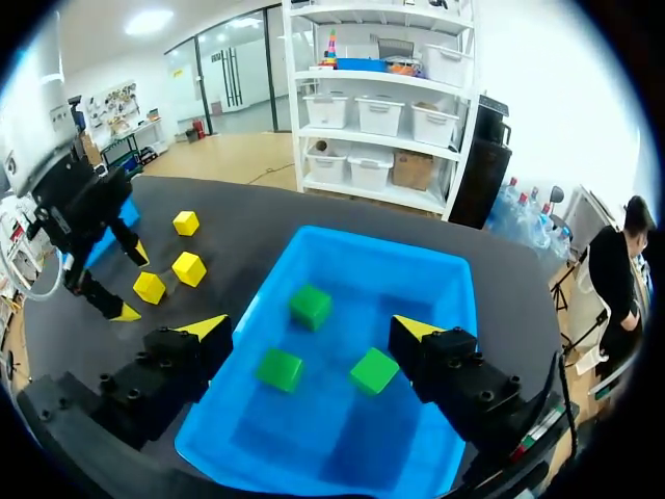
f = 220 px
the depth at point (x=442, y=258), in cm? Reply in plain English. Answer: The distance between the lens and point (x=442, y=258) is 17.8 centimetres.
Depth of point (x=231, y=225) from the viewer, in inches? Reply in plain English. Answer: From the lens, point (x=231, y=225) is about 13.4 inches away.
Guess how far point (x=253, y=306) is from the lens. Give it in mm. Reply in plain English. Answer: Looking through the camera, point (x=253, y=306) is about 156 millimetres away.
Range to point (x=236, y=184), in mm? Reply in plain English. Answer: Point (x=236, y=184) is at a depth of 444 millimetres.
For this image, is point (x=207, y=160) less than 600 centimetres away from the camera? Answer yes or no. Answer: yes
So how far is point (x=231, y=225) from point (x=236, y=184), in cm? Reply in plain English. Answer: The distance separating point (x=231, y=225) and point (x=236, y=184) is roughly 14.7 centimetres.
